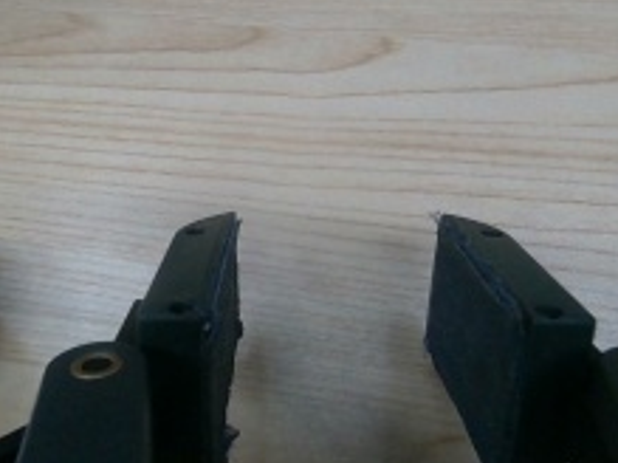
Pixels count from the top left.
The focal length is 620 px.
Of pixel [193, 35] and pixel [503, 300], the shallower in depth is pixel [503, 300].
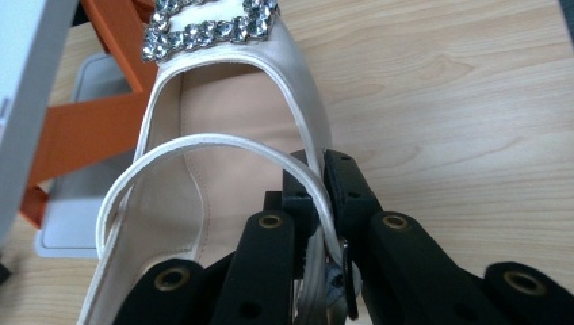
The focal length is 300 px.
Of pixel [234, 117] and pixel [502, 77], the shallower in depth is pixel [234, 117].
